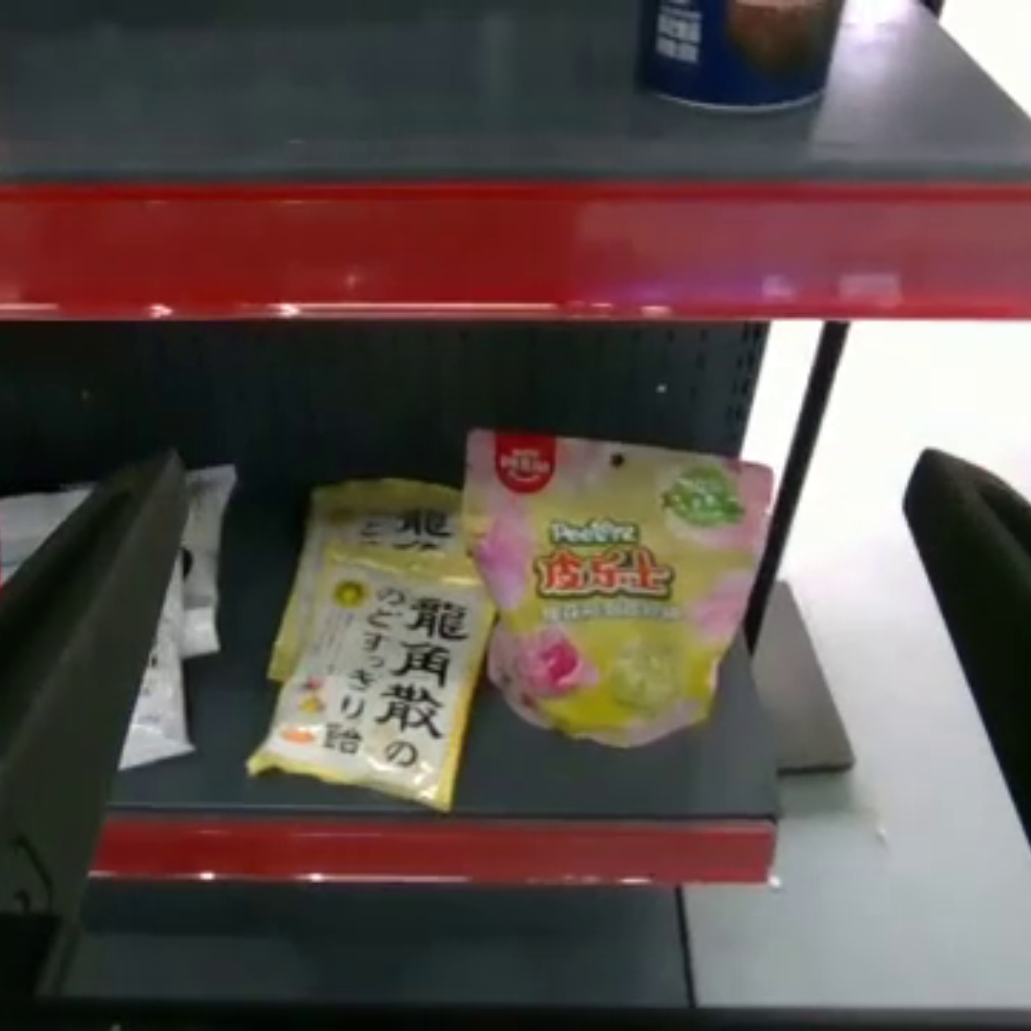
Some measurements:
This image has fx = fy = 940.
If this image were mirrored top-to-bottom, would the pale green pouch then be to the left or right of the yellow-white packet at [382, 645]?
A. left
B. right
B.
Using column numbers that increase to the right, is the column of the pale green pouch the smaller number compared with the yellow-white packet at [382, 645]?
A. yes
B. no
B.
